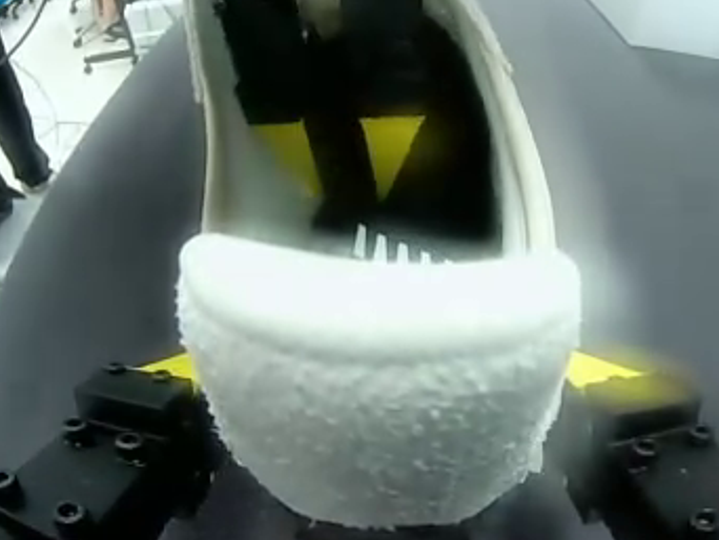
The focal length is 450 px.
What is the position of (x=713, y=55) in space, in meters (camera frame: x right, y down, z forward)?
(0.303, -0.167, 0.255)

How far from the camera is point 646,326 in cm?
14.6

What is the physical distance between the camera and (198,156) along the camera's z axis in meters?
0.22

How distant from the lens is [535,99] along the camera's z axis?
8.98 inches

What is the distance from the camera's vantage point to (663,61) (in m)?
0.25

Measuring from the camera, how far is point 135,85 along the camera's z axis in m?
0.27

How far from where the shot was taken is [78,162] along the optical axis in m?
0.22

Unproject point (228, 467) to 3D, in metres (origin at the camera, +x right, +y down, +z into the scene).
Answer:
(-0.043, 0.067, 0.133)

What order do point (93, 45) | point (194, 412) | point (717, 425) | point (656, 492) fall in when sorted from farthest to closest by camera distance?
1. point (93, 45)
2. point (717, 425)
3. point (194, 412)
4. point (656, 492)

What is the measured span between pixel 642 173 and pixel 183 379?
0.22m

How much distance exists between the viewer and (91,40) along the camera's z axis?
2.00 metres

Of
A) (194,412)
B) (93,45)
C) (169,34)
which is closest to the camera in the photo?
(194,412)

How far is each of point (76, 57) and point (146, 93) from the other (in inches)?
94.34

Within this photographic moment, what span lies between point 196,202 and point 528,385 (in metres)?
0.18

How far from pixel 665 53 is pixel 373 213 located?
0.30 meters

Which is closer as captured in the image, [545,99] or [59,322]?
[59,322]

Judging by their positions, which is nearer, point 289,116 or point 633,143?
point 289,116

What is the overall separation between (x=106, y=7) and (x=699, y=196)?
2515 mm

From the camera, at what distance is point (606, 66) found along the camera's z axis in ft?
0.81

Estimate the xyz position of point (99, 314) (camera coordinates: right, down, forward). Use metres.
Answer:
(-0.110, 0.024, 0.167)

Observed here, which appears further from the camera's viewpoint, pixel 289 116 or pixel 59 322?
pixel 59 322

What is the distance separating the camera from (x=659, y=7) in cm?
23.2

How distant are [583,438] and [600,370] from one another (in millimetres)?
17
